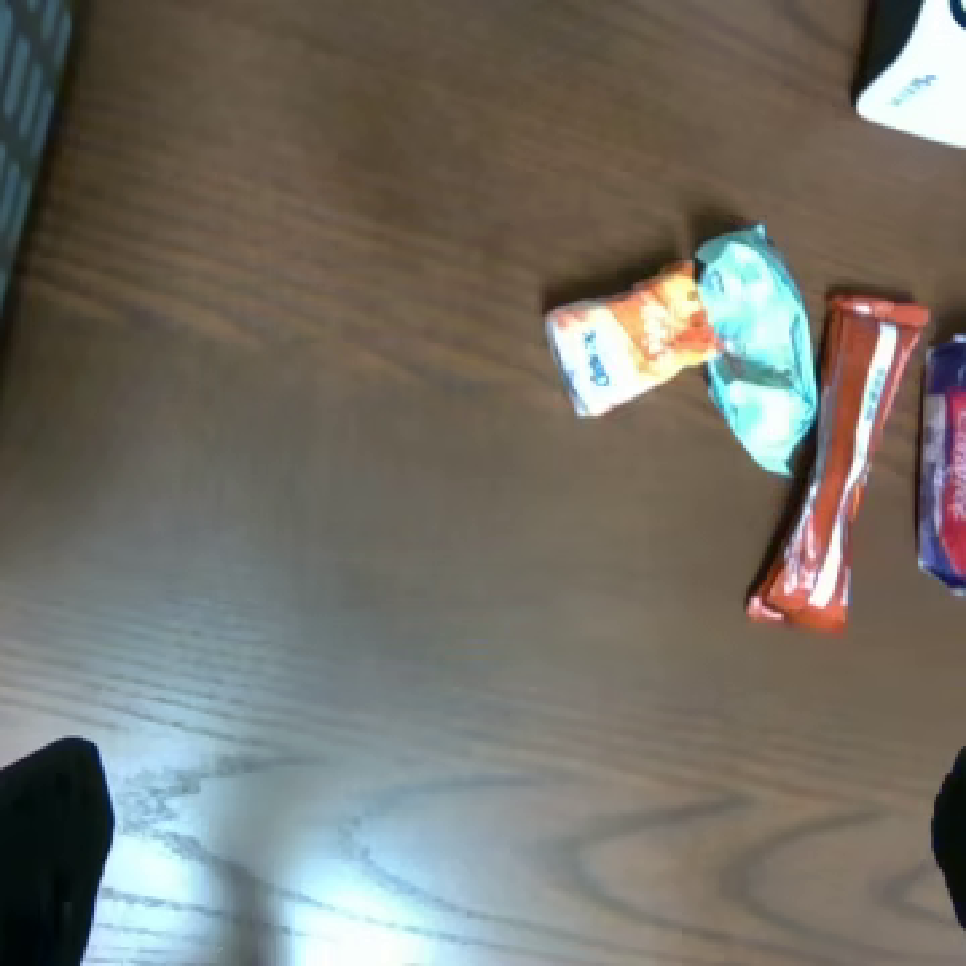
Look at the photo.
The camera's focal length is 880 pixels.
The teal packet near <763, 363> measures 43 millimeters across.
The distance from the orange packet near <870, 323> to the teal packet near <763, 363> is 79 millimeters.
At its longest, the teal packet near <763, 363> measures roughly 114 millimeters.
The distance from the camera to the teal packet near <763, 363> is 411 millimeters.
